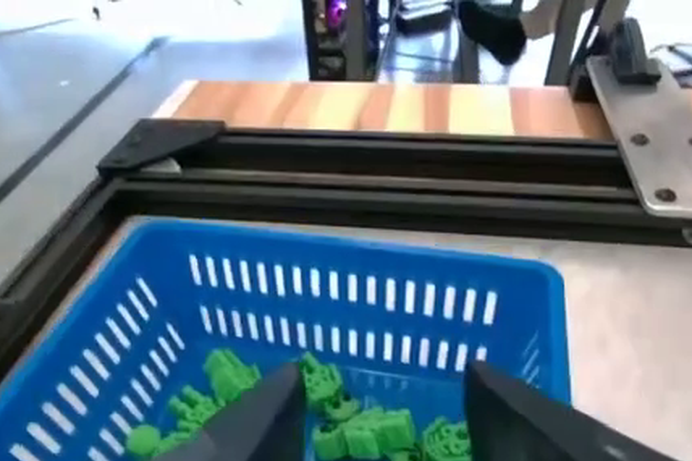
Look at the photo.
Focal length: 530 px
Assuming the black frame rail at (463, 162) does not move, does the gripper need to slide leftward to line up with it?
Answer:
no
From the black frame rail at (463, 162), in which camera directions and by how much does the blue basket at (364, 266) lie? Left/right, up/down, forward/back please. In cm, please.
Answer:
left 6.7 centimetres, then down 7.0 centimetres, then back 13.1 centimetres
